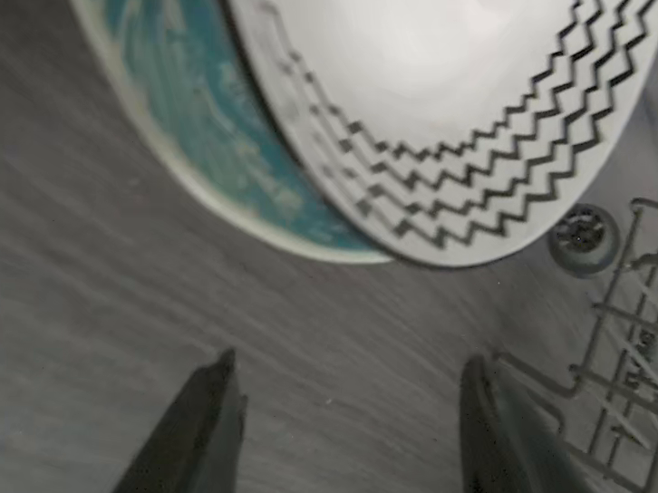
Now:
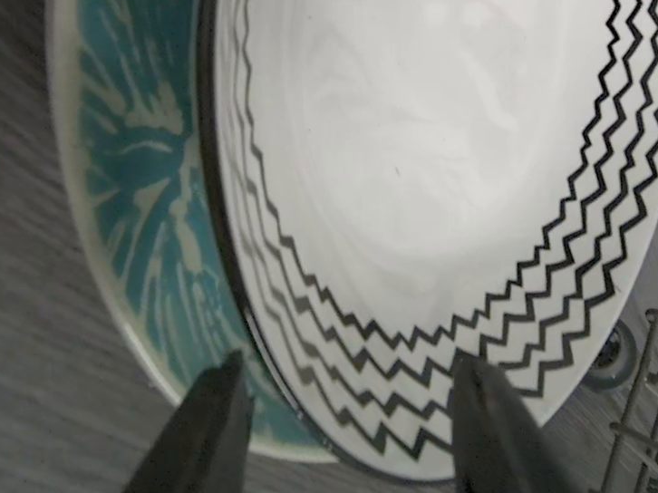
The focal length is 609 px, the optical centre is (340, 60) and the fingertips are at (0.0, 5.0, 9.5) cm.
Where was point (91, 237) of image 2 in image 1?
out of view
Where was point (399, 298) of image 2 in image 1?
[386, 116]
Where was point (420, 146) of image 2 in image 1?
out of view
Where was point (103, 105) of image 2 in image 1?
out of view
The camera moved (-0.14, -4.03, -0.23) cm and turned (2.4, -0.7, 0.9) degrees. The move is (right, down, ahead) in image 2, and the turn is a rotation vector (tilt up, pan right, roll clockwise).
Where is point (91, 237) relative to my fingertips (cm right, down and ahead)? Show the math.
Match in image 1: out of view, so can't triangulate
Estimated depth ≈ 10.2 cm
Right of the camera ≈ -4.2 cm
Down from the camera ≈ 2.8 cm
From the fingertips = (right, down, depth) - fingertips = (-4.2, 2.8, 10.2) - (0.0, 5.0, 9.5) = (-4.2, -2.2, 0.7) cm
Would closing now pinch that exact spot? no
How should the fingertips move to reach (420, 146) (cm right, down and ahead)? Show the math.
Match in image 1: out of view, so can't triangulate
Estimated depth ≈ 18.2 cm
Right of the camera ≈ 2.4 cm
Down from the camera ≈ 2.4 cm
From the fingertips = (right, down, depth) - fingertips = (2.4, 2.4, 18.2) - (0.0, 5.0, 9.5) = (2.4, -2.6, 8.7) cm
Would closing now pinch that exact spot? no
